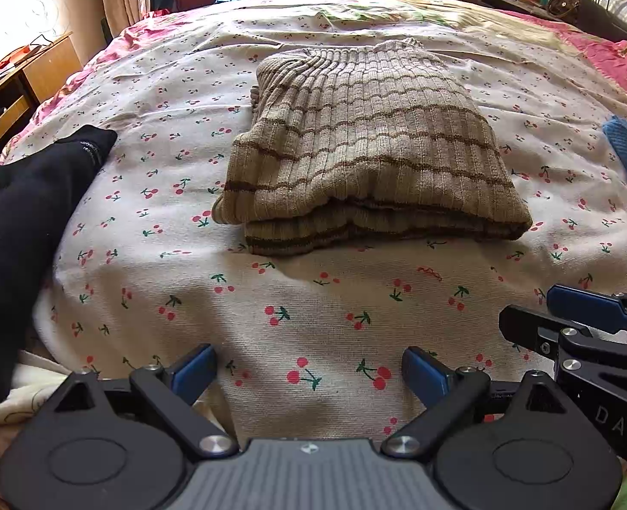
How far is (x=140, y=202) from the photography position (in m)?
0.220

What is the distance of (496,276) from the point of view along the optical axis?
15.8cm

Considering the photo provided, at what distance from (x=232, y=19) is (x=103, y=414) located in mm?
644

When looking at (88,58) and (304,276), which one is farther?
(88,58)

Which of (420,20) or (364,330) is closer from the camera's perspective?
(364,330)

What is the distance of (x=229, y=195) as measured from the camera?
17.1 centimetres

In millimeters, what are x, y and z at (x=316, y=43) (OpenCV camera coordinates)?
(6, -319, 407)

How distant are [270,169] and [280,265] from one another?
58mm

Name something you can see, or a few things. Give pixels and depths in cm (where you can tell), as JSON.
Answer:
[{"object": "sweater", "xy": [367, 149], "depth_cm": 17.0}, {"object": "black garment", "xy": [15, 235]}, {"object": "cherry-print sheet", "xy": [307, 303], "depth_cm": 15.6}]

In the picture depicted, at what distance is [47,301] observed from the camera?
0.594 feet

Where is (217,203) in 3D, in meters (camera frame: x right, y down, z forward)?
(-0.055, -0.030, 0.178)

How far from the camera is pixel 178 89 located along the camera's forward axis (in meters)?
0.326

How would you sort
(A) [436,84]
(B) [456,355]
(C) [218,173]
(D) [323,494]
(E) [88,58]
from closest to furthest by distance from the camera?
(D) [323,494] → (B) [456,355] → (A) [436,84] → (C) [218,173] → (E) [88,58]

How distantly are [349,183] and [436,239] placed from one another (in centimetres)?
6.1

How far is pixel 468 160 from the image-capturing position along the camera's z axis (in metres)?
0.168

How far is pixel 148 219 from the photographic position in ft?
0.650

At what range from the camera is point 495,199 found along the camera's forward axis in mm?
160
